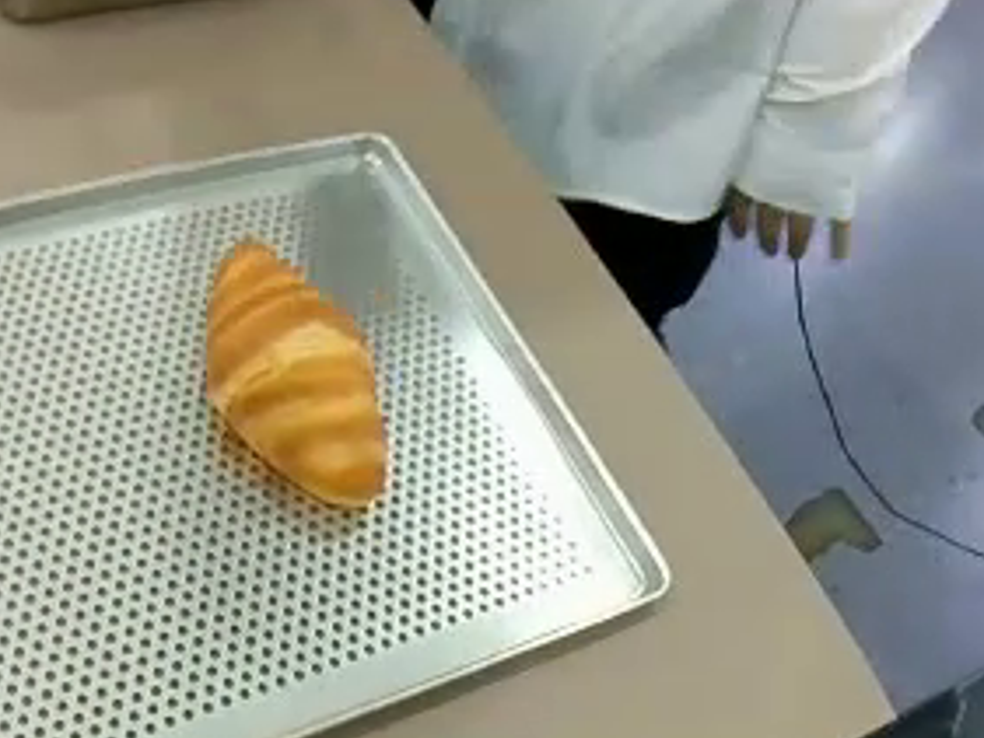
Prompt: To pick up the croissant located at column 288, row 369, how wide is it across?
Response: Roughly 2.9 in

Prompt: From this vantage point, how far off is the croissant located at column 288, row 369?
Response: Roughly 21.0 in

